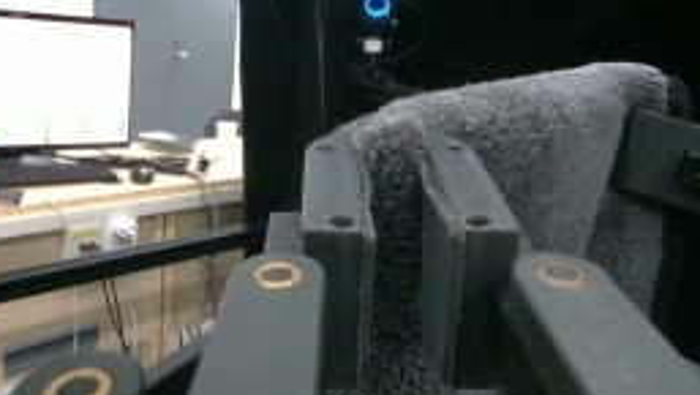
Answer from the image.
Pixel (567, 44) is how far from the camera? I need it in centimetres. Roughly 106 centimetres
What is the distance between the camera and pixel (137, 200)? I need it in centimetres. Roughly 139 centimetres
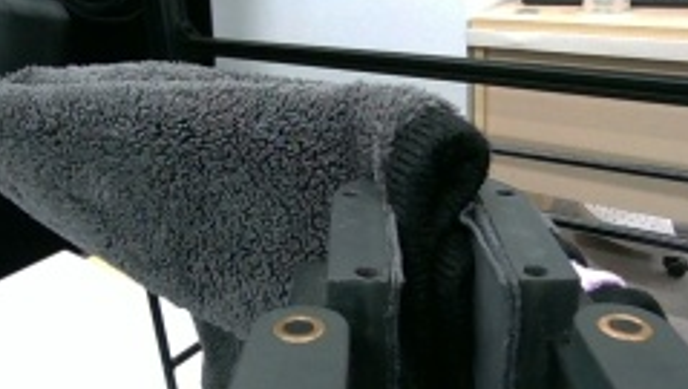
Pixel (508, 301) is how far from the camera? I need it in centimetres. Roughly 7 centimetres
What is the distance between the camera and pixel (654, 76)? I need it in centimetres. Roughly 95 centimetres
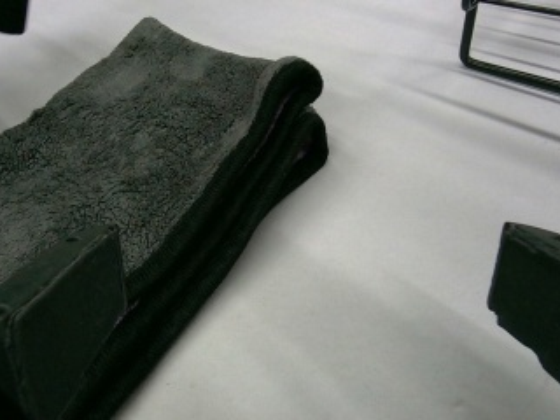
Pixel (557, 111) is how far from the camera? I need it in centimetres. Roughly 16 centimetres
What is the distance between the camera and pixel (329, 100)? I need it in centimetres. Roughly 19 centimetres
